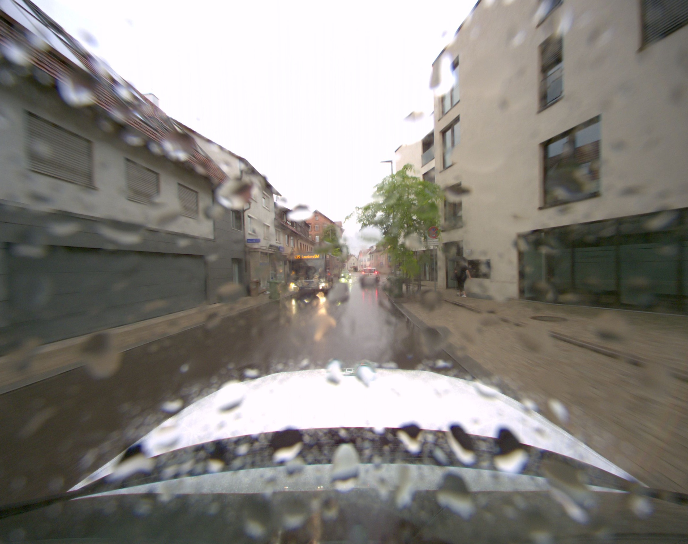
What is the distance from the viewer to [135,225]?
26.9 ft

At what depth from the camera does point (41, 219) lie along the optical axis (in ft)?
18.5

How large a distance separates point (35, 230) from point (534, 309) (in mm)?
12896

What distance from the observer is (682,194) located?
617 centimetres

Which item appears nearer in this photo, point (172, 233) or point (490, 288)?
point (172, 233)

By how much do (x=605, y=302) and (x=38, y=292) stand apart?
16.3 metres

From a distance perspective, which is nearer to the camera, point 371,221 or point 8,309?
point 8,309

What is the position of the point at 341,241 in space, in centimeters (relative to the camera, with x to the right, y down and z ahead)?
(-188, -711, 6341)

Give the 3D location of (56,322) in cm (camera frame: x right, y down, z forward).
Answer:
(-677, 119, 596)

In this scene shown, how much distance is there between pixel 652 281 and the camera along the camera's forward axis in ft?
22.5

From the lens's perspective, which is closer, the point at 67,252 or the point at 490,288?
the point at 67,252

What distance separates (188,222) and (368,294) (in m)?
22.9

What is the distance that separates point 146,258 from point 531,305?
517 inches

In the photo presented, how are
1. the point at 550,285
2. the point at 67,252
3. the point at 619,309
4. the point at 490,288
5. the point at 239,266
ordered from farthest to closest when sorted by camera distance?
the point at 239,266, the point at 490,288, the point at 550,285, the point at 619,309, the point at 67,252

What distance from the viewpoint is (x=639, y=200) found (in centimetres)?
694

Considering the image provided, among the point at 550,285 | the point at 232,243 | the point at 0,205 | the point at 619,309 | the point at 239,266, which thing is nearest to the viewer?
the point at 0,205

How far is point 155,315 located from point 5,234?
14.9 feet

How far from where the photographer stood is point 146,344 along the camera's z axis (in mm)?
5903

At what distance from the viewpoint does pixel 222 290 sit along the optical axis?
1346 centimetres

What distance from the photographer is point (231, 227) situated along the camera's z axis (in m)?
14.7

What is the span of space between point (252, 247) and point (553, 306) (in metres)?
16.8

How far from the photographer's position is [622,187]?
7276 mm

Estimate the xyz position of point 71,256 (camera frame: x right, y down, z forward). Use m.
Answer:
(-6.83, -0.35, 6.33)
